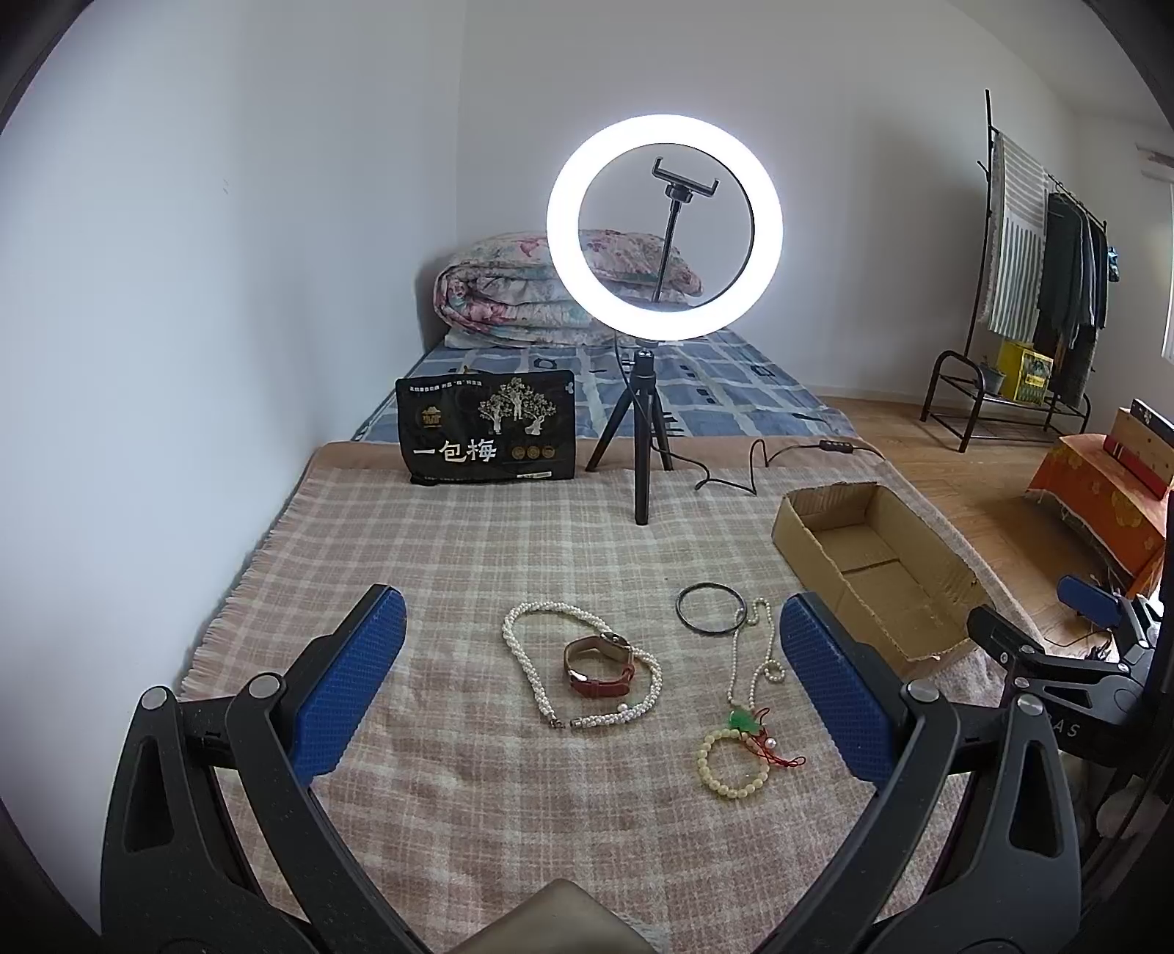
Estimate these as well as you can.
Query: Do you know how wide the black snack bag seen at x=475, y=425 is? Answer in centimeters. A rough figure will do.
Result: 14 centimeters
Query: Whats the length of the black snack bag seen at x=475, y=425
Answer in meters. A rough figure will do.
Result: 0.23 meters
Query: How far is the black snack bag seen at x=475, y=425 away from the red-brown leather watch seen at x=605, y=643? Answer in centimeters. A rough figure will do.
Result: 33 centimeters
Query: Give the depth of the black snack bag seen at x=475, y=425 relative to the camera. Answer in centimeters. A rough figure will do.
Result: 58 centimeters
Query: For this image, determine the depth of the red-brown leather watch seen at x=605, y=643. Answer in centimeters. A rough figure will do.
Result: 37 centimeters
